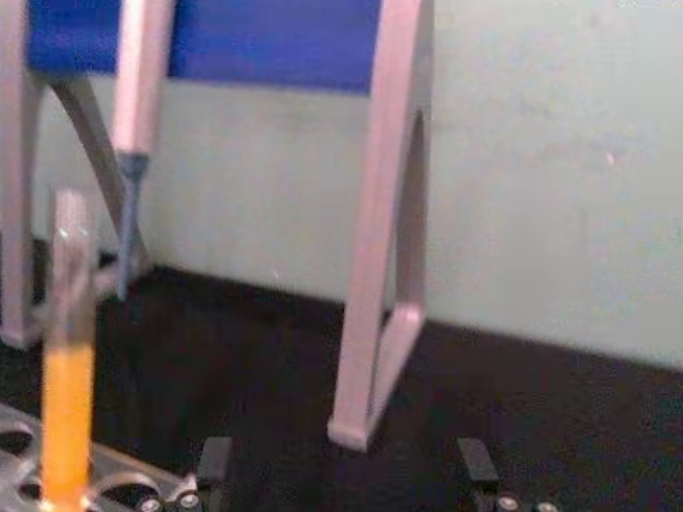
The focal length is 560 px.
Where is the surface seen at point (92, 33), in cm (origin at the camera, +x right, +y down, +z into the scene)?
(-16.4, -14.7, 36.3)

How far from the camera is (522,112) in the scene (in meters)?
0.408

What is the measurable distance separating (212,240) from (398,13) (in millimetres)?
317

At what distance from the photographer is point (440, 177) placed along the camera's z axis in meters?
0.444

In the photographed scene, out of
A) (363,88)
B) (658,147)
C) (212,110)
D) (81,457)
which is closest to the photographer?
(81,457)

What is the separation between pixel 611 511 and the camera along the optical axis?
0.302 m

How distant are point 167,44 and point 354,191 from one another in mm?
197

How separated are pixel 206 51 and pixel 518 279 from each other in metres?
0.290

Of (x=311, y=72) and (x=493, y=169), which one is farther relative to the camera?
(x=493, y=169)

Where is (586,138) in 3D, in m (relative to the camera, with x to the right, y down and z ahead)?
(0.172, -0.082, 0.401)

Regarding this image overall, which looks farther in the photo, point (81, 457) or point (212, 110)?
point (212, 110)

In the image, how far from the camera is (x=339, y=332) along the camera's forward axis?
46.4 cm

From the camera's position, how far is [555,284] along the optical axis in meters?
0.445

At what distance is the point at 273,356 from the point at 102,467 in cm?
20.7

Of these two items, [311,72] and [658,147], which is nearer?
[311,72]

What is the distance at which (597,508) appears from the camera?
0.303 m

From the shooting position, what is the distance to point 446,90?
42.0 cm

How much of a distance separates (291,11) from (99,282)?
0.312m

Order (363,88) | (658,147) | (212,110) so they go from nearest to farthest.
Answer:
(363,88), (658,147), (212,110)

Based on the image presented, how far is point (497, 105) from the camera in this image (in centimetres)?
41.2

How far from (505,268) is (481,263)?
1.9 cm

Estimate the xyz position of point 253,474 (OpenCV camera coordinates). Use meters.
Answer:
(-0.051, 0.128, 0.316)

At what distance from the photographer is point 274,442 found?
34.1 cm
